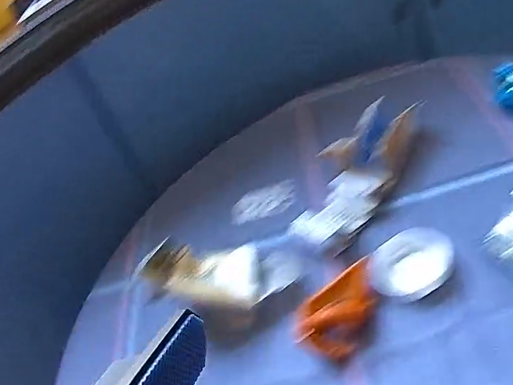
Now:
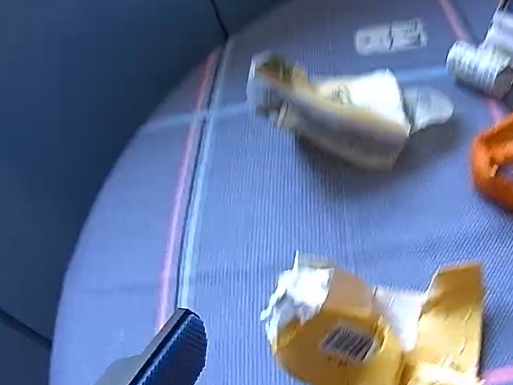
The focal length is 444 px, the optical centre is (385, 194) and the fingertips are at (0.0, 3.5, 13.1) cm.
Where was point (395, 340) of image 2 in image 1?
out of view
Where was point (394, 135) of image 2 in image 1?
[242, 308]
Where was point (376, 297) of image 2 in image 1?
out of view
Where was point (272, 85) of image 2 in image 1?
[153, 283]
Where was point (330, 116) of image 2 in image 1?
[199, 297]
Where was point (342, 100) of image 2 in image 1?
[211, 279]
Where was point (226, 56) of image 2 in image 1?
[147, 229]
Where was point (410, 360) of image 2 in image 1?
out of view
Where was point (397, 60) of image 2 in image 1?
[266, 227]
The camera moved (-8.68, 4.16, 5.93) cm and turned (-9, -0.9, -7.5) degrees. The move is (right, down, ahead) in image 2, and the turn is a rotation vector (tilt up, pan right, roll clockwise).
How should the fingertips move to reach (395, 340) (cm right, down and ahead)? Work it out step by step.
In image 1: out of view, so can't triangulate
Depth by eye ~ 13.7 cm
Right of the camera ~ 0.3 cm
Down from the camera ~ 4.7 cm
From the fingertips = (right, down, depth) - fingertips = (0.3, 4.7, 13.7) - (0.0, 3.5, 13.1) = (0.3, 1.2, 0.6) cm
Between the fingers? maybe
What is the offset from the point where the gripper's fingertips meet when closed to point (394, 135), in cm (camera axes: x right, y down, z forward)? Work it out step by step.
In image 1: (242, 308)
Lens distortion: significant, but it mostly cancels in the depth
Without the rotation = (242, 308) rotated by (9, 0.9, 7.5) degrees = (244, 217)
Shift in x = 244 - 394 = -150 px
Pixels from centre = 244 - 385 = -141 px
Depth = (focal length * move right - pixels from centre * move ahead) / shift = (444 * (-8.68) - (-141) * 5.93) / (-150) = (-3853.92 - (-836.13)) / (-150) = -3017.79 / (-150) = 20.1 cm
Right of the camera = (x - centre x) * depth / focal length = (394 - 385) * 20.1 / 444 = 0.4 cm
Down from the camera = (y - centre y) * depth / focal length = (135 - 194) * 20.1 / 444 = -2.7 cm
From the fingertips = (right, down, depth) - fingertips = (0.4, -2.7, 20.1) - (0.0, 3.5, 13.1) = (0.4, -6.2, 7.0) cm
Between the fingers? no
